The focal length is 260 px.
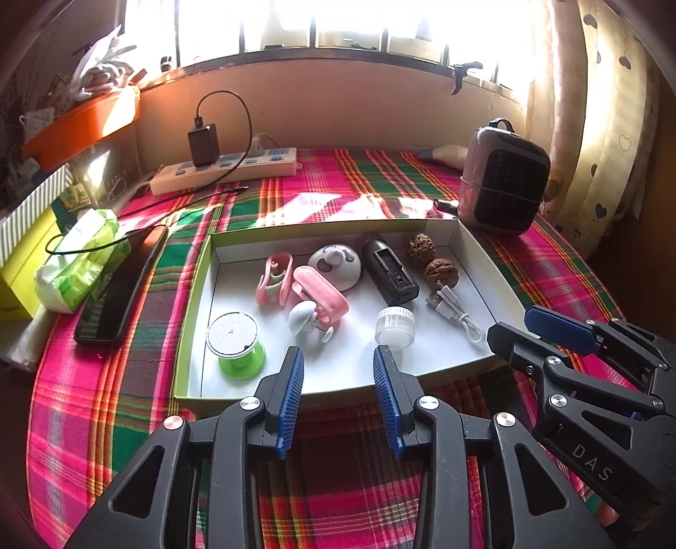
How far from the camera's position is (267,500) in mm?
106

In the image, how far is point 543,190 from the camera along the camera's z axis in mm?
232

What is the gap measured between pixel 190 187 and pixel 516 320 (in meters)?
0.457

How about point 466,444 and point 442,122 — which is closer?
point 466,444

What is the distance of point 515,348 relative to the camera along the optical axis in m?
0.106

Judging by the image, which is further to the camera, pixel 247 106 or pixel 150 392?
pixel 247 106

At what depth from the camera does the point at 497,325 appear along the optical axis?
4.81 inches

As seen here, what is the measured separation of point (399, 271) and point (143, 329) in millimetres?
222

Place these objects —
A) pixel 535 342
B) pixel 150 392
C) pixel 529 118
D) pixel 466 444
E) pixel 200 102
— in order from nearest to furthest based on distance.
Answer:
pixel 466 444, pixel 535 342, pixel 150 392, pixel 200 102, pixel 529 118

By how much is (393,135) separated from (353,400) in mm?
525

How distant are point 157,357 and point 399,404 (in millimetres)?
180

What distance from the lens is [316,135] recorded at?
46.5cm

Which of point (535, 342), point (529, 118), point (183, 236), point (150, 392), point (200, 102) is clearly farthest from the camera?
point (529, 118)

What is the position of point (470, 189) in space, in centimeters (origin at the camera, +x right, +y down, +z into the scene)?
(15.6, -11.4, 26.1)

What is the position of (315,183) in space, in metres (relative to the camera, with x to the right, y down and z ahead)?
(-0.032, -0.148, 0.352)

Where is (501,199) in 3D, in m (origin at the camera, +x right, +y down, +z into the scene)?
(0.193, -0.103, 0.251)

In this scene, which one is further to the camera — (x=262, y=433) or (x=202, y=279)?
(x=202, y=279)

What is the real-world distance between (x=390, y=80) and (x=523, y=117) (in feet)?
1.208

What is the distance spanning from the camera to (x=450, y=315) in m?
0.196

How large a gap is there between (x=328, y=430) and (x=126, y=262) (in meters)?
0.266

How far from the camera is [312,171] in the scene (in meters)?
0.388

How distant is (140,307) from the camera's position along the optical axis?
0.624 ft

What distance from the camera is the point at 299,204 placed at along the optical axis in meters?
0.305
